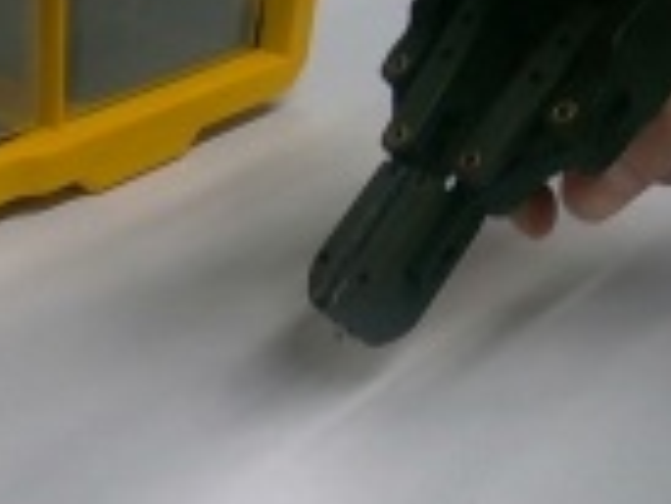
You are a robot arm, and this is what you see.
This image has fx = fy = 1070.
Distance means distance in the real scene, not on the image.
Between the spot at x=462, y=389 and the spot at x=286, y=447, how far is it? 5.9cm
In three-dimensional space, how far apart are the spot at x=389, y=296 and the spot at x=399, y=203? 2.4cm
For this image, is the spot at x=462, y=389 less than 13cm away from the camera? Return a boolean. false
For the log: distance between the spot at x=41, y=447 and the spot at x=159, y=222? 12.2cm
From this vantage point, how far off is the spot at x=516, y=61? 28.8cm
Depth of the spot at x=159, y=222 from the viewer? 35.9cm
